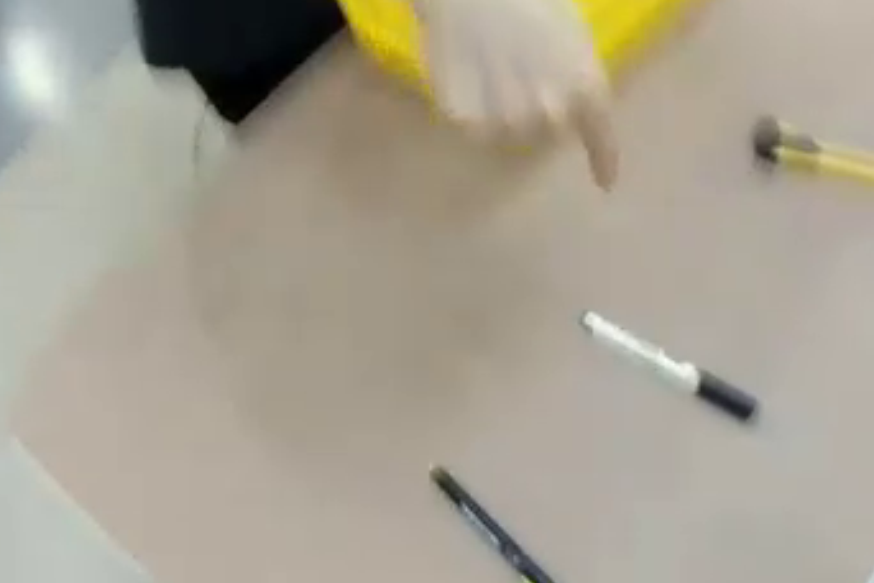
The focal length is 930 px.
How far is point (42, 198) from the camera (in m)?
1.778
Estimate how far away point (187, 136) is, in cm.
181.2
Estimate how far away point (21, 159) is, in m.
1.818
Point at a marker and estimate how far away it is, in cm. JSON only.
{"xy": [683, 377], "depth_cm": 63.5}
